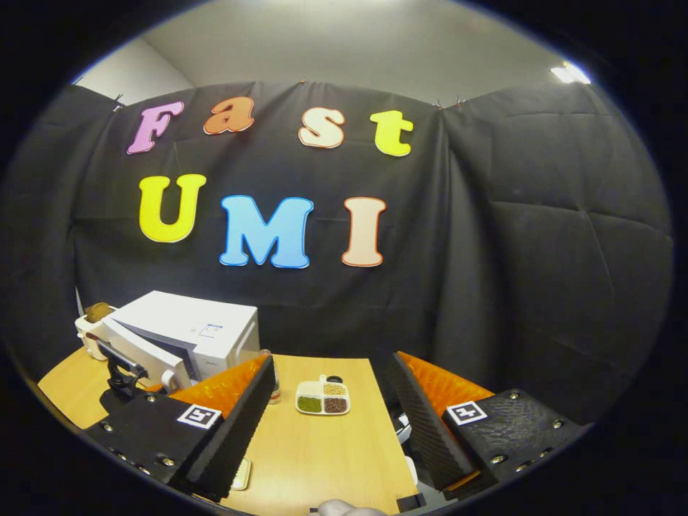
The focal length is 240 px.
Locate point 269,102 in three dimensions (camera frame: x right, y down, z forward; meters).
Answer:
(-0.312, -0.779, 0.747)

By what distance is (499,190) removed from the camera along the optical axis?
610 mm

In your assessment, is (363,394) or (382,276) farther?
(382,276)

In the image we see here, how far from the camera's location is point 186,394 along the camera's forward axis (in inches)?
2.88

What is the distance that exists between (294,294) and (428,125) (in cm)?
105.5

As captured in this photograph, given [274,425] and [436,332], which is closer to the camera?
[274,425]

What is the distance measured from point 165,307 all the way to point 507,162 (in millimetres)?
1228

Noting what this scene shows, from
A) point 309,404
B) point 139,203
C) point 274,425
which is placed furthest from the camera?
point 139,203

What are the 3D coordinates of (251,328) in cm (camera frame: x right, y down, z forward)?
(-27.0, 23.6, 61.0)

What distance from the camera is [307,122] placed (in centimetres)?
79.3

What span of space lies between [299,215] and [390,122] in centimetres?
62.9

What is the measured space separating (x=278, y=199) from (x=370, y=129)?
1.720 feet

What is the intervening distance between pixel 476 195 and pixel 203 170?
1044mm

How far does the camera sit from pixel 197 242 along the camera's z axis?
2.509 feet

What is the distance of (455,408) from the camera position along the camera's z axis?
0.067 m

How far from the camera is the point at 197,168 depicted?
0.726m

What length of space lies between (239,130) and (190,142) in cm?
22.3

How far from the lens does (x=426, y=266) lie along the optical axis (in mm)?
923

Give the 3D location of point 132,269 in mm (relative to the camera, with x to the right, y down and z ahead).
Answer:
(-915, 51, 684)

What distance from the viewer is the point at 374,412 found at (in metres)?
0.511

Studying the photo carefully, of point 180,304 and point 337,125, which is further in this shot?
point 337,125

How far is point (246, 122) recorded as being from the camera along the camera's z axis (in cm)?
74.0

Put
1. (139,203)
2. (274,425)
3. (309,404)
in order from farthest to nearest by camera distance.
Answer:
(139,203)
(309,404)
(274,425)
